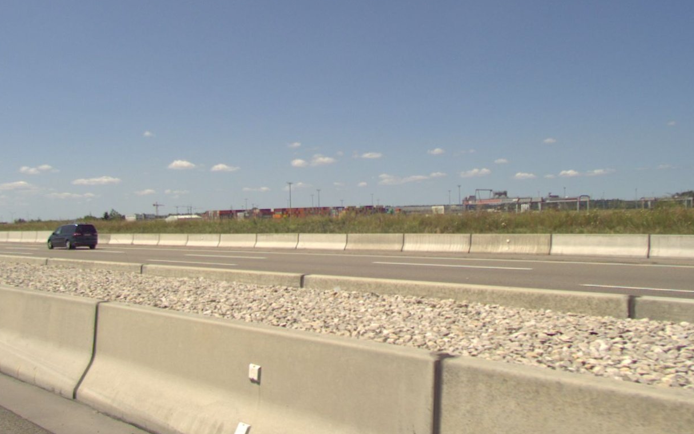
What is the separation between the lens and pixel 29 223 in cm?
6540

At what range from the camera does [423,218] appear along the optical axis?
1222 inches

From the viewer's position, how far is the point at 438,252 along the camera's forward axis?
26.1 metres

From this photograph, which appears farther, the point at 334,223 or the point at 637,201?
the point at 334,223

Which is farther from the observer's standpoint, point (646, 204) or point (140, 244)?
point (140, 244)

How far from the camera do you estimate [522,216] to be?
28148 millimetres

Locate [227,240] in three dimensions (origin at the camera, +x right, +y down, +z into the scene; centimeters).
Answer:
(-757, 144, 3587)

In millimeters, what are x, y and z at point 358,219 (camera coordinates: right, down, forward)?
(681, 143, 33924)

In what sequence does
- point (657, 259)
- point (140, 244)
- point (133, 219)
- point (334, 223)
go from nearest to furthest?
1. point (657, 259)
2. point (334, 223)
3. point (140, 244)
4. point (133, 219)

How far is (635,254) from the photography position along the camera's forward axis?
832 inches

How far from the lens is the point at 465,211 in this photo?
2997 centimetres

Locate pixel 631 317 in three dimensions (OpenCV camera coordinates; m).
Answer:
(2.01, 0.69, 4.13)

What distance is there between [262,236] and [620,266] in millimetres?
20659

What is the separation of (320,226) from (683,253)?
66.2ft

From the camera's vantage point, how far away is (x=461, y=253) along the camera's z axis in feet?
83.5

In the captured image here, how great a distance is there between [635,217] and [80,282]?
2355 cm

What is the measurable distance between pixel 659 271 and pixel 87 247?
105ft

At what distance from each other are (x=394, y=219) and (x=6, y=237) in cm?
4661

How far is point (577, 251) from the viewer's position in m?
22.4

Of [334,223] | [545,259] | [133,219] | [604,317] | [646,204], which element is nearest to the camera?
[604,317]

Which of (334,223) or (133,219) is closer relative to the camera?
(334,223)

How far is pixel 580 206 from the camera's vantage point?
25998 mm

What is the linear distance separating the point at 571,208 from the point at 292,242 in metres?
14.6
